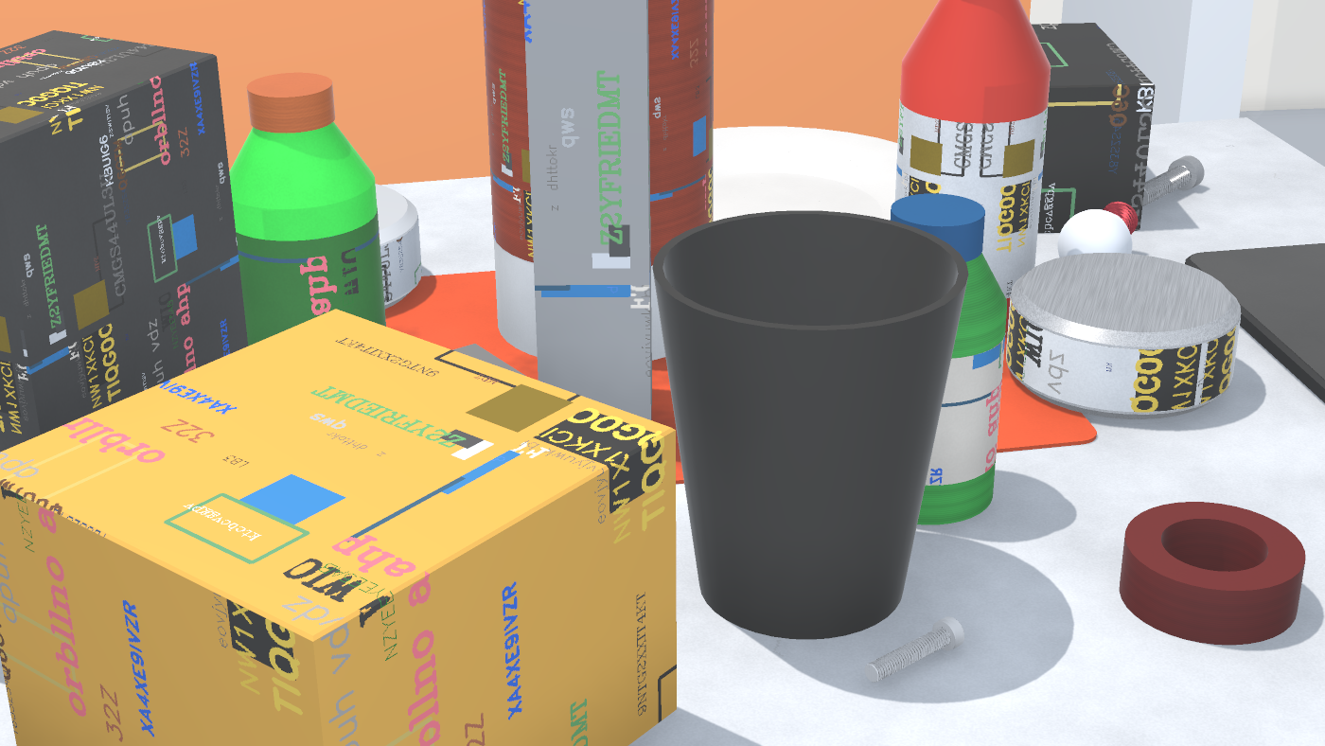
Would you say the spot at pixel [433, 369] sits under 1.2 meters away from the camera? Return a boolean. True
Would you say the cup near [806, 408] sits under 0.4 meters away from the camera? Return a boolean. False
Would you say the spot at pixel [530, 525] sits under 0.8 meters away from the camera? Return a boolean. True
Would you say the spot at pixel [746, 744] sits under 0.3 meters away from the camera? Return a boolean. False
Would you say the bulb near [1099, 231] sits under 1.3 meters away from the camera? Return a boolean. True
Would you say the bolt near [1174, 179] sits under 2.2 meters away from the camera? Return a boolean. True
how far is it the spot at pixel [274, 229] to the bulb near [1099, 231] 0.346 meters
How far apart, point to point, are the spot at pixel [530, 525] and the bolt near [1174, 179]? 0.540 meters
